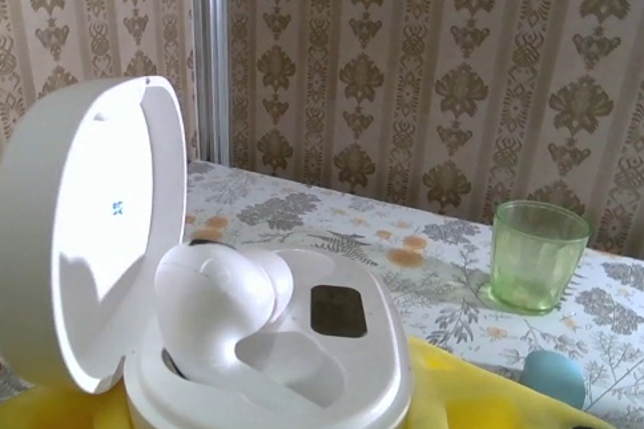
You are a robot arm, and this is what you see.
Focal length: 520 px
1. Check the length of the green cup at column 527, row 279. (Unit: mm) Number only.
111
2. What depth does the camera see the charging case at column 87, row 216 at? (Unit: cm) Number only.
7.9
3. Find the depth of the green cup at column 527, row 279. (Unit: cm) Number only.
48.1
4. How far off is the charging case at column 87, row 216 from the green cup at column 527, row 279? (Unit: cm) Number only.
49.3
